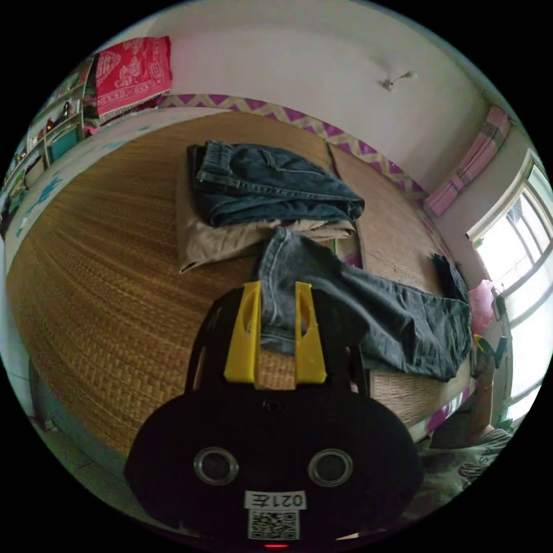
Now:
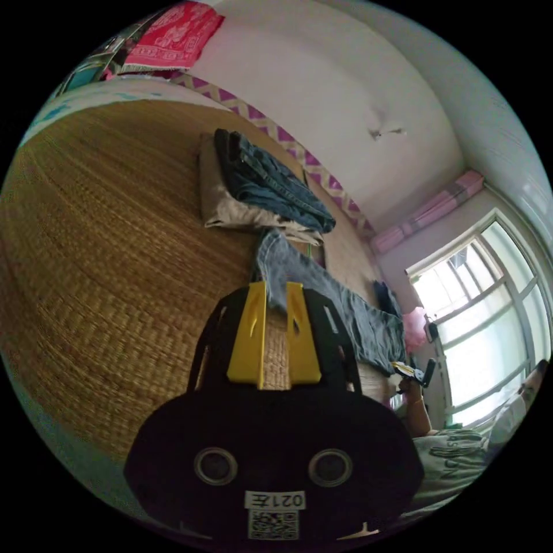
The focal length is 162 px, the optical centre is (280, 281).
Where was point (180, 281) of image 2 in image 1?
[165, 338]
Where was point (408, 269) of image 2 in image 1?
[469, 232]
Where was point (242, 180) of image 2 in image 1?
[213, 200]
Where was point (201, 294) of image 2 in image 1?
[186, 349]
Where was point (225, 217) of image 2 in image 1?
[198, 256]
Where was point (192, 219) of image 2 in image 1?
[174, 266]
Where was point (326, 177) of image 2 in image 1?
[355, 144]
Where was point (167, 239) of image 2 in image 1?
[150, 298]
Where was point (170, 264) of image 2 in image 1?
[155, 323]
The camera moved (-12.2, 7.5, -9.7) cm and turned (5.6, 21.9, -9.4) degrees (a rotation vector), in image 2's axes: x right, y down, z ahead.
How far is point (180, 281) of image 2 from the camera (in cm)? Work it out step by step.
In image 1: (165, 338)
Lens distortion: too large to triangulate
Estimated depth ≈ 22.0 cm
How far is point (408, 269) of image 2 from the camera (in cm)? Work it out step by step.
In image 1: (469, 232)
Lens distortion: too large to triangulate
Estimated depth ≈ 211.7 cm
